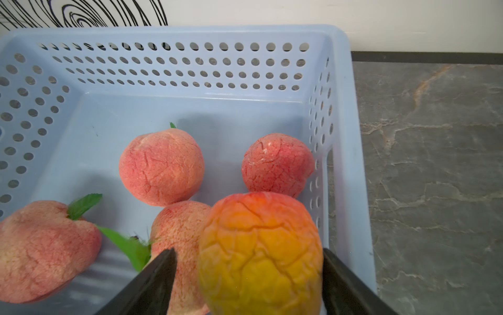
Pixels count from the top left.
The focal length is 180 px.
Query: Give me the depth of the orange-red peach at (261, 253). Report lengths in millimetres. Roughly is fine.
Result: 70 mm
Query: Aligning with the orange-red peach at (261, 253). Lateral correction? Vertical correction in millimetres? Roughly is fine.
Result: Right 6 mm; up 24 mm
